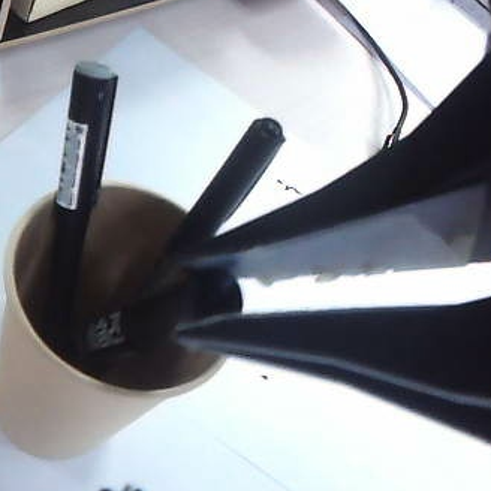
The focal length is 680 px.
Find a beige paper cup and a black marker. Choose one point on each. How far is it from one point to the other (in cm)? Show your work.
Beige paper cup: at (56, 412), depth ≈ 21.2 cm
Black marker: at (93, 83), depth ≈ 19.4 cm
Offset in the image plane ≈ 9.9 cm
Depth offset = 21.2 - 19.4 = 1.8 cm
Distance = sqrt(offset in the image plane^2 + depth offset^2) = sqrt(9.9^2 + 1.8^2) = 10.1 cm
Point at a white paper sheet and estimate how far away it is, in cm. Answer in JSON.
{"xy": [289, 485], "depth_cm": 29.6}
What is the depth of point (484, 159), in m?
0.13
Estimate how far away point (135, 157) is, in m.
0.37
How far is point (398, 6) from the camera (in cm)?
59.2
